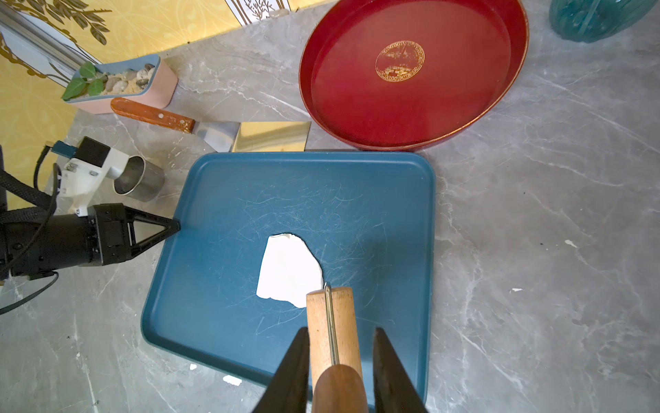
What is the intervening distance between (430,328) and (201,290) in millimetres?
297

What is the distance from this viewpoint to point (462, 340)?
9.10 inches

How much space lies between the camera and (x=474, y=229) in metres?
0.258

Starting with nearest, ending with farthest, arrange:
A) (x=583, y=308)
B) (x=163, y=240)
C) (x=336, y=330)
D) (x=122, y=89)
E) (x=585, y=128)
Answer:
1. (x=336, y=330)
2. (x=583, y=308)
3. (x=585, y=128)
4. (x=163, y=240)
5. (x=122, y=89)

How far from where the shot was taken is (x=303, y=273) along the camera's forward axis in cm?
28.8

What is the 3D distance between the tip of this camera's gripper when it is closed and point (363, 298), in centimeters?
17.6

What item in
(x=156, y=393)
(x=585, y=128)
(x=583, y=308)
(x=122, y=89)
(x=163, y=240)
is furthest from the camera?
(x=122, y=89)

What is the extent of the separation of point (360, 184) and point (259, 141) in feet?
0.628

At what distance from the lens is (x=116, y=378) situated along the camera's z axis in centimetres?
32.3

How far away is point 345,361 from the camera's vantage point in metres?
0.088

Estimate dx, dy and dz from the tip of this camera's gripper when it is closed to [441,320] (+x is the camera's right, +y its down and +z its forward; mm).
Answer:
(107, 58, 146)

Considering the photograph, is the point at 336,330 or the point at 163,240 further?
the point at 163,240

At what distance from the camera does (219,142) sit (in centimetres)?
40.6

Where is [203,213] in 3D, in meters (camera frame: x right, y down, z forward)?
(-0.210, 0.008, 0.364)

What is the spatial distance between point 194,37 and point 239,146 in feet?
1.169

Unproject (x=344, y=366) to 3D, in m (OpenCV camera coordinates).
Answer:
(0.002, 0.049, 0.077)

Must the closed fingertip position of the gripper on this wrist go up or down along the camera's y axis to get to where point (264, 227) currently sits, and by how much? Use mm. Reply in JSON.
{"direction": "up", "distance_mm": 25}

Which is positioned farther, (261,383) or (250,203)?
(250,203)

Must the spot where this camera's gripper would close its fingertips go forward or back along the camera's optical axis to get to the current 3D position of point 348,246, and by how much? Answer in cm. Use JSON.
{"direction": "forward", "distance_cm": 19.0}

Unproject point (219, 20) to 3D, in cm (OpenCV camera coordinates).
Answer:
(-25.7, -38.2, 50.6)

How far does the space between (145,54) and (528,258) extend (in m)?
0.869

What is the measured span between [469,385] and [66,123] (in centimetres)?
91.2

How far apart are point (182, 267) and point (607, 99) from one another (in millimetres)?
573

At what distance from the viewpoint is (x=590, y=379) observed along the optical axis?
200 millimetres

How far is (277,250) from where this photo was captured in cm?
30.7

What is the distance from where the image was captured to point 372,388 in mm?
239

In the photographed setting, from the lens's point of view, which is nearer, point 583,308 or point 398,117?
point 583,308
